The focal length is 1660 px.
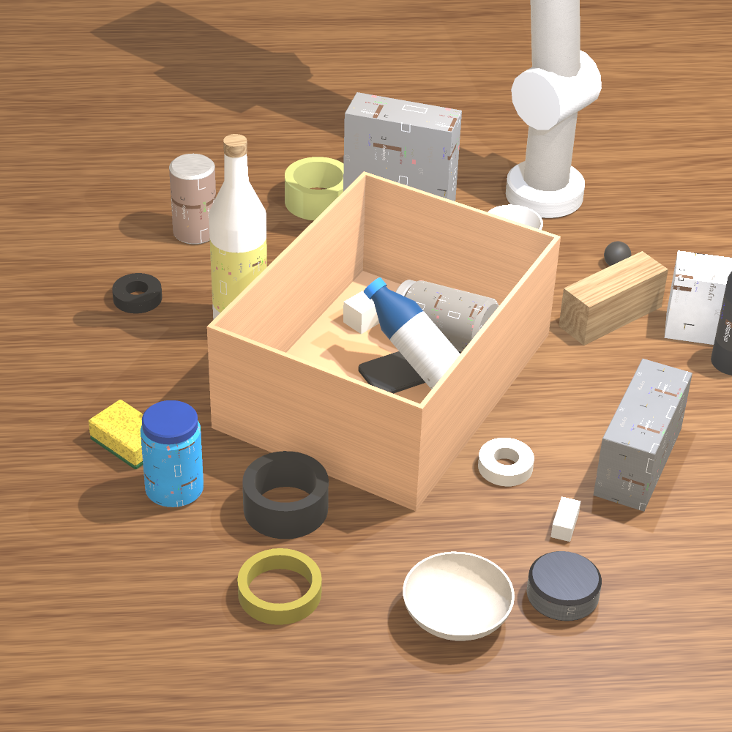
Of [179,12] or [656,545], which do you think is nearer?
[656,545]

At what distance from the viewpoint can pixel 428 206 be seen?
7.523 ft

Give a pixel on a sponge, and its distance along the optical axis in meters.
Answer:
[119,432], 2.104 meters

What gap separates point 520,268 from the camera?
7.463 ft

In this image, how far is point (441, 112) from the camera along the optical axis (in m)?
2.341

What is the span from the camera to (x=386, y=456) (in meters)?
2.027

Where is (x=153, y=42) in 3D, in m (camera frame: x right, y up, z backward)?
(-0.373, 0.569, -2.922)

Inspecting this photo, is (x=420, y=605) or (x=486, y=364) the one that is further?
(x=486, y=364)

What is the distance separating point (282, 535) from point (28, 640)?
1.070ft

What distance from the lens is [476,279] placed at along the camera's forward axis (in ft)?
7.632

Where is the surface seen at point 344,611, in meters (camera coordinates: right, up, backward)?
(-0.025, -0.285, -1.931)

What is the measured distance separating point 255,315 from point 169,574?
1.223 feet

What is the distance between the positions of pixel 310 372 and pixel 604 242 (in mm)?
678

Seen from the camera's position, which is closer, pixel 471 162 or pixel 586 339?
pixel 586 339

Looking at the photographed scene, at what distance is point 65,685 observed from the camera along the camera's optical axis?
1838 millimetres

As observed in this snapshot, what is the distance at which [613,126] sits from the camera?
2749 mm

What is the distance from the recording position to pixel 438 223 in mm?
2303

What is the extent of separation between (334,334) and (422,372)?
7.20 inches
